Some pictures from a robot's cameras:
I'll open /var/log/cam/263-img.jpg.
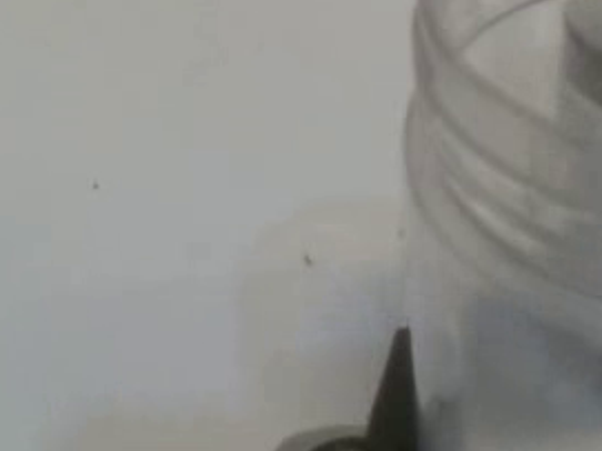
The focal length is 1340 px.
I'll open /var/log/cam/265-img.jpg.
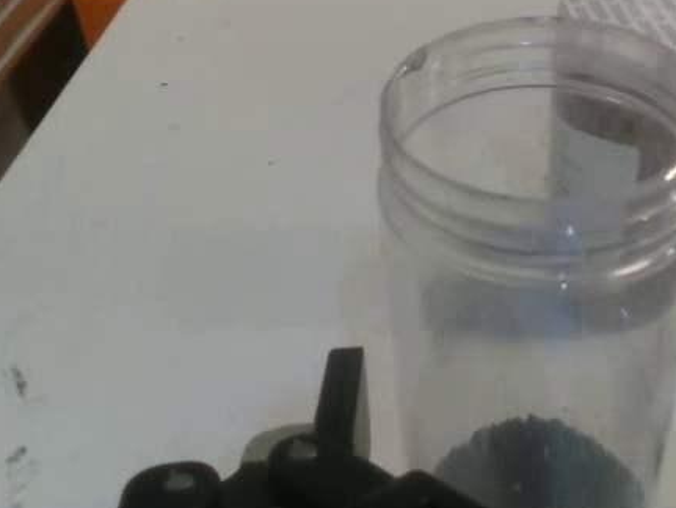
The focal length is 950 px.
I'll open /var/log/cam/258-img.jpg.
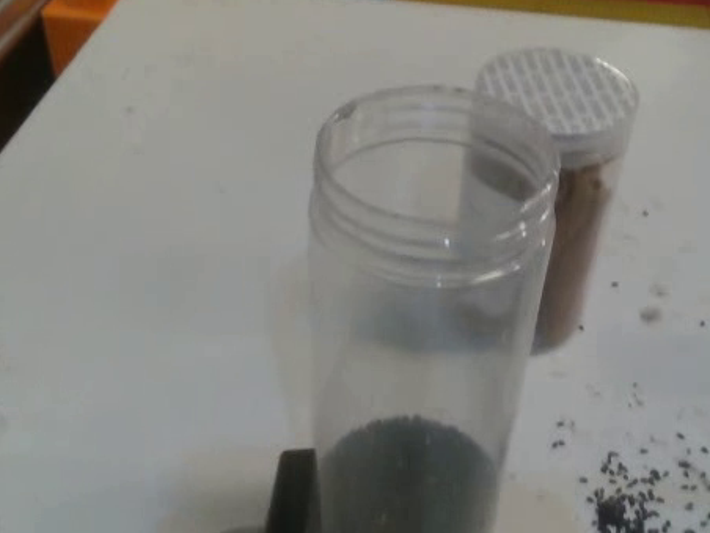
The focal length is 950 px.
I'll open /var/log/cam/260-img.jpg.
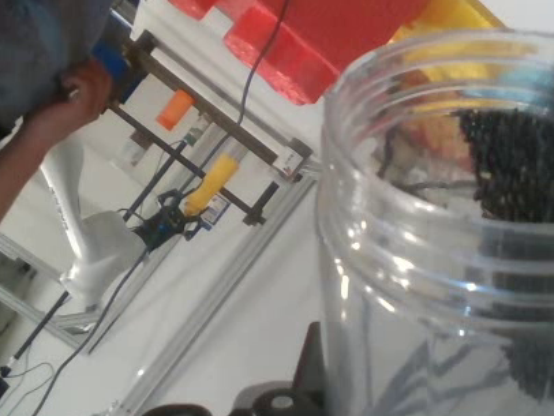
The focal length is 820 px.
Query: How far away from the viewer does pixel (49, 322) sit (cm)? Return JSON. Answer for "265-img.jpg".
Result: {"estimate_cm": 38.9}
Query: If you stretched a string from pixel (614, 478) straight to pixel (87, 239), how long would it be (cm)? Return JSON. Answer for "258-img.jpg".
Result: {"estimate_cm": 27.5}
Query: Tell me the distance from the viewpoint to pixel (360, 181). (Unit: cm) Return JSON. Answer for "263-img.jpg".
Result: {"estimate_cm": 39.8}
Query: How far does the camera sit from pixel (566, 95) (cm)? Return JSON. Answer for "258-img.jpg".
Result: {"estimate_cm": 37.4}
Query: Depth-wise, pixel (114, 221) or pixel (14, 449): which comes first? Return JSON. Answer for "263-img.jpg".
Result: {"estimate": "pixel (14, 449)"}
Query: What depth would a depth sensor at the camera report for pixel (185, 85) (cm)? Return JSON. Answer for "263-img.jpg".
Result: {"estimate_cm": 43.8}
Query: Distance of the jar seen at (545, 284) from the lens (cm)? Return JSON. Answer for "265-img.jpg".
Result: {"estimate_cm": 15.9}
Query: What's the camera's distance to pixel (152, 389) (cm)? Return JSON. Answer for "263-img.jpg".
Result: {"estimate_cm": 35.0}
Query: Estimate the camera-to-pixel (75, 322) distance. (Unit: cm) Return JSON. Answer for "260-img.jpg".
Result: {"estimate_cm": 353.3}
